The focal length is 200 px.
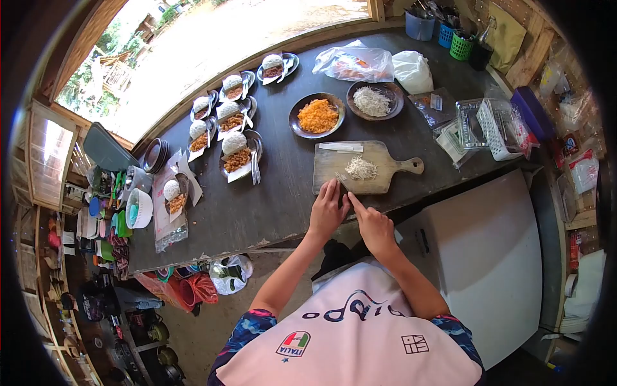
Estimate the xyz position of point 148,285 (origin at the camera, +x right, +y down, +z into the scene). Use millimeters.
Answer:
(-1419, 731, 1163)

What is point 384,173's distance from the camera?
1.688ft

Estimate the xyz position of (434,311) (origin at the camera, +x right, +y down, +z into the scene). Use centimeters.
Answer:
(28.0, 24.9, 33.2)

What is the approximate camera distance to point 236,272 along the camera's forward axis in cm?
133.4

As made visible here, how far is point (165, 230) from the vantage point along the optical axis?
0.730 meters

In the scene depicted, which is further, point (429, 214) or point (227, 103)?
point (227, 103)

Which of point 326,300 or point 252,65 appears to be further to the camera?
point 252,65

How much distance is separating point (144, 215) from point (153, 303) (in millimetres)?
2164

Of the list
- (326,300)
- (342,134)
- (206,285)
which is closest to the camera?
(326,300)

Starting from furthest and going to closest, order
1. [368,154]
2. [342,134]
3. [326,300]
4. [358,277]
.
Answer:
[342,134] → [368,154] → [358,277] → [326,300]

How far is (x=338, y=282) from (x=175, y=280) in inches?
70.21

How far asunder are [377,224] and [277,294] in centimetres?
29.9

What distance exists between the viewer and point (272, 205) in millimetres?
598

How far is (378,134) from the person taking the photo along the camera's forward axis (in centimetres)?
56.2

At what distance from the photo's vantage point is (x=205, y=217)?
67.7cm

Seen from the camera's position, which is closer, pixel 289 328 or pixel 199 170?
pixel 289 328

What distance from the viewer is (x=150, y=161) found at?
2.633 ft

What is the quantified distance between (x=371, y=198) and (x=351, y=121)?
0.265 meters

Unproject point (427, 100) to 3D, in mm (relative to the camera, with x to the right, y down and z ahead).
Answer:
(400, -349, 531)

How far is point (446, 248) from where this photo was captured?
515 mm

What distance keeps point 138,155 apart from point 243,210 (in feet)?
3.663

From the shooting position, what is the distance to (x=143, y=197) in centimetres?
70.9

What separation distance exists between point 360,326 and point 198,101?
1105mm
